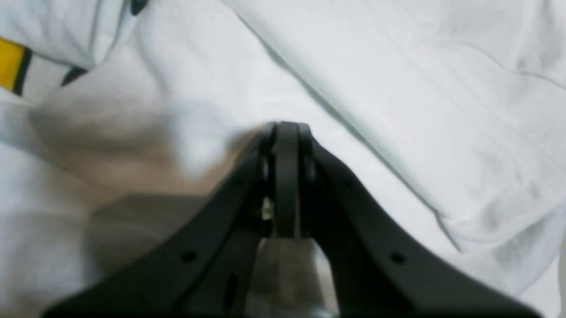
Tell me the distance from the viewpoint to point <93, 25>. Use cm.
9.7
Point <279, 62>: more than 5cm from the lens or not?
yes
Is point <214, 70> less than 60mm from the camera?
no
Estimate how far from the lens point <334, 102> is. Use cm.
11.2
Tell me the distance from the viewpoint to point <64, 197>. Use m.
0.097
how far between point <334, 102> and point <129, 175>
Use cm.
8.5
